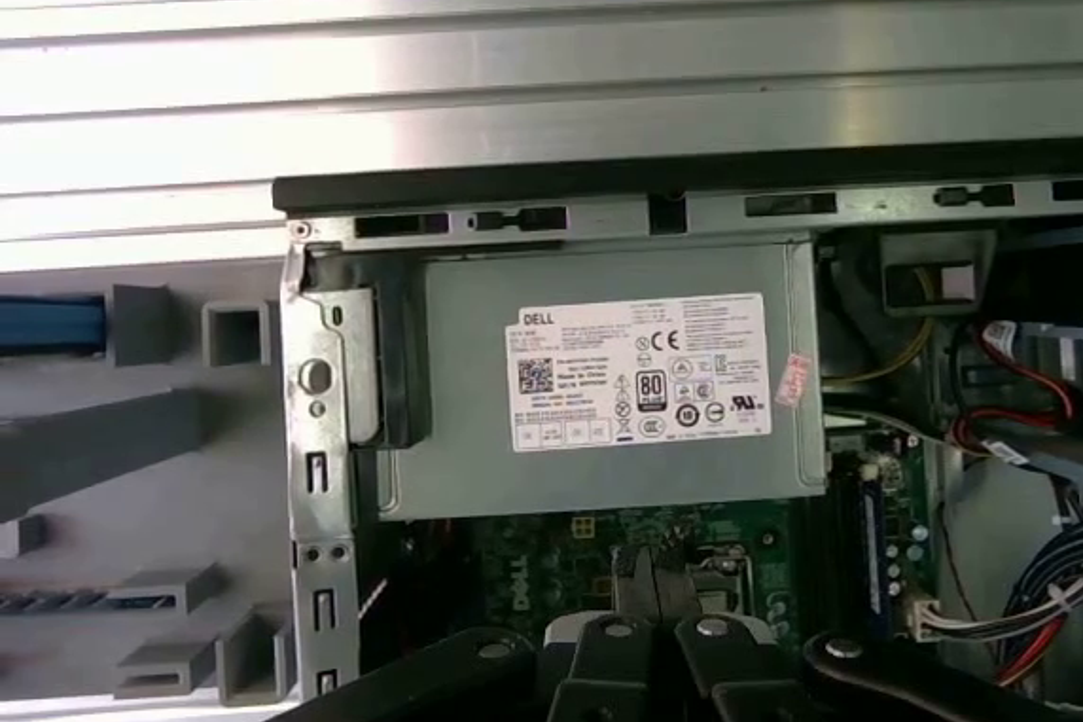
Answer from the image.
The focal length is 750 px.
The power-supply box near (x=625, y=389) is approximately 7.6 centimeters in width.
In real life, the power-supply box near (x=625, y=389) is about 11.3 centimeters long.
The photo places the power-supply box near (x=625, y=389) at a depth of 22.2 centimeters.
